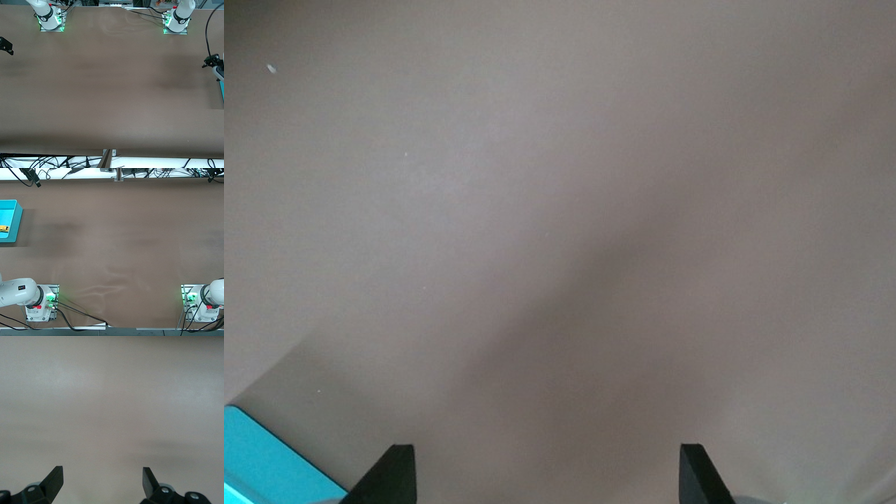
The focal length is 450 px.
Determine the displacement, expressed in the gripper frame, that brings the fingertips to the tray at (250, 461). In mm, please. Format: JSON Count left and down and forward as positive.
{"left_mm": 319, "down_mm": 142, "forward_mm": 269}
